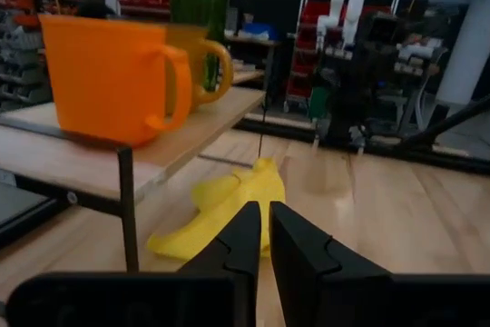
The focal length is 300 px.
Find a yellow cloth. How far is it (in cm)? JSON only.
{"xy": [220, 194], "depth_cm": 40.7}
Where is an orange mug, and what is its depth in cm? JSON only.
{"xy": [108, 54], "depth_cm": 19.1}
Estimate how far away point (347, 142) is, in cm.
72.0
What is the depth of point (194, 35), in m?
0.307
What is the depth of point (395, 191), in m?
0.545
